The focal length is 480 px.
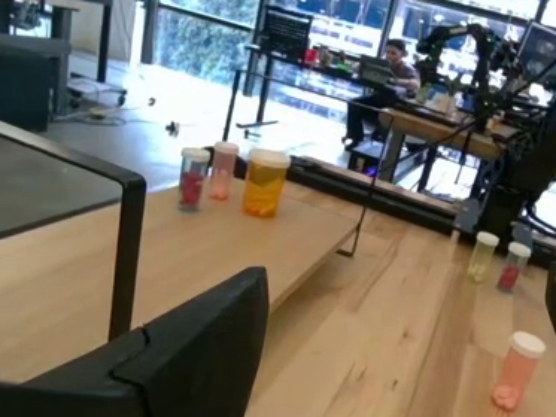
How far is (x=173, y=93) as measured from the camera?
4205 millimetres

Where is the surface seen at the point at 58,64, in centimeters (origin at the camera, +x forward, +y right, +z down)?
(350.1, -143.5, -96.4)

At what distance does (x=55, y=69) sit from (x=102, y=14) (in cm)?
68.6

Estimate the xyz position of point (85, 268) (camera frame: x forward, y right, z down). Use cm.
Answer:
(38.2, -13.7, 4.4)

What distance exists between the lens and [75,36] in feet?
13.12

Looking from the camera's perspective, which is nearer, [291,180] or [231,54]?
[291,180]

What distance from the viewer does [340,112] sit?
3.46 meters

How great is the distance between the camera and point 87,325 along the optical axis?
322mm

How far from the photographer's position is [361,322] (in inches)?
17.97

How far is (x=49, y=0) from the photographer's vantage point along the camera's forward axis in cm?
329.8

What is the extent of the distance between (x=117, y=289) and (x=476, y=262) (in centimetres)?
50.1

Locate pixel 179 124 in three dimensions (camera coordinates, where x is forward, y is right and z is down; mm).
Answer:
(3729, -700, -622)

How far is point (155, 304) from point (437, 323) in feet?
0.91

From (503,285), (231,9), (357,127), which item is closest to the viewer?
(503,285)

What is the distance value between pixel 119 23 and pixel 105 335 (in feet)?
14.41

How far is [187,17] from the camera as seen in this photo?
419.0 cm

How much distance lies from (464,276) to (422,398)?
0.27 metres

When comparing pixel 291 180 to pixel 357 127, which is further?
pixel 357 127

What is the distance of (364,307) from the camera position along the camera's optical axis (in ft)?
1.58

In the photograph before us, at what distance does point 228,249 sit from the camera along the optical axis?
0.45m

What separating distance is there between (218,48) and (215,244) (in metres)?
3.99

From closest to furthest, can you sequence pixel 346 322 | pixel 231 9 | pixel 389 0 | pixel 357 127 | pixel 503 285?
pixel 346 322
pixel 503 285
pixel 357 127
pixel 389 0
pixel 231 9

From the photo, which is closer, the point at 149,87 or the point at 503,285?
the point at 503,285
